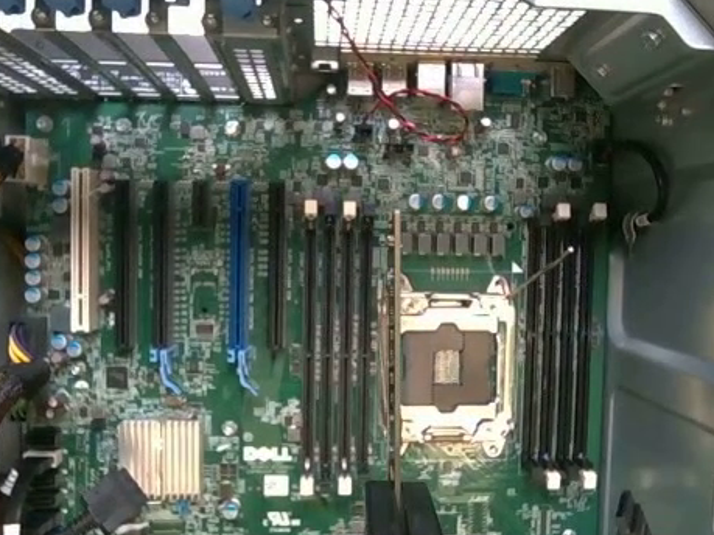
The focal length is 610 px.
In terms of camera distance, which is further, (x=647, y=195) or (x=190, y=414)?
(x=190, y=414)

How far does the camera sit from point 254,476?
1.127ft

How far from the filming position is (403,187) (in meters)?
0.344

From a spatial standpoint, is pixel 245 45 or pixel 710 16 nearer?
pixel 710 16

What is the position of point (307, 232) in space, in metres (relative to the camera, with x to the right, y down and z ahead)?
(-0.028, -0.019, 0.340)

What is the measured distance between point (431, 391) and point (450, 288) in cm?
5.9

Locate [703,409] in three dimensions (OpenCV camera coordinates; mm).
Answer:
(150, 62, 263)

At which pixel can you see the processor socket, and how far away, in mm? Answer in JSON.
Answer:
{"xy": [448, 364], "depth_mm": 346}

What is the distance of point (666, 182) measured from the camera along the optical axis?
297mm

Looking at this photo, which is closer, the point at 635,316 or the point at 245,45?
the point at 245,45

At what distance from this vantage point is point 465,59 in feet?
1.018

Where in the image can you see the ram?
(395, 341)

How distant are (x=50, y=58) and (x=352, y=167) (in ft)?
0.498

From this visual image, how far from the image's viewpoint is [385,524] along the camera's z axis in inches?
4.42

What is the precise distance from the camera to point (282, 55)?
25.3cm

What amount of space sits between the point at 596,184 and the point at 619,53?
4.19 inches

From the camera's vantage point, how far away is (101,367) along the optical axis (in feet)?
1.104

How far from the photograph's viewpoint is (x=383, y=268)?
344mm

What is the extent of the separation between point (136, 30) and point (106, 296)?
0.505 feet
